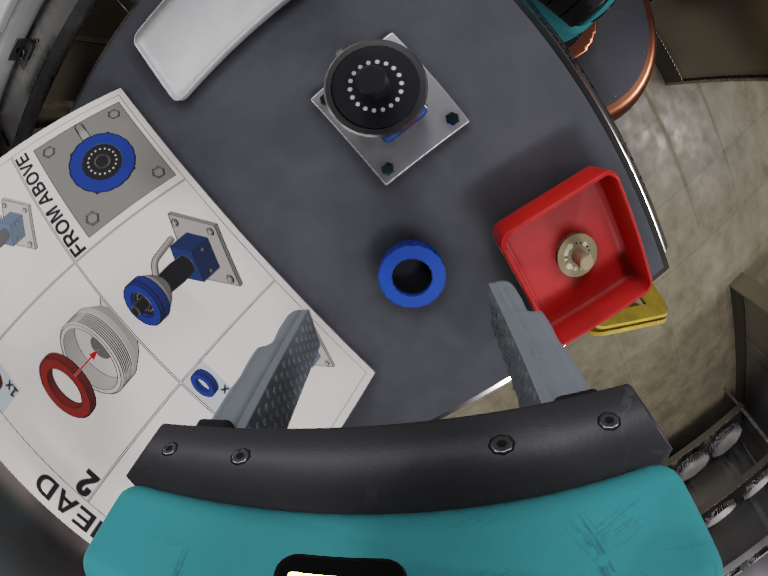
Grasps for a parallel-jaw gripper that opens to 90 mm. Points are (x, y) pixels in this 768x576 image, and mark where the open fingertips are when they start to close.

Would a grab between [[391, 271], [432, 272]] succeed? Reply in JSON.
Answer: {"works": false, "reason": "too_narrow"}

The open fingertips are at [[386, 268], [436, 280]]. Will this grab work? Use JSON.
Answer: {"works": false, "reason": "too_narrow"}

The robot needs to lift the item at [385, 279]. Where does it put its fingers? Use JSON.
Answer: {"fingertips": [[368, 271], [455, 271]]}

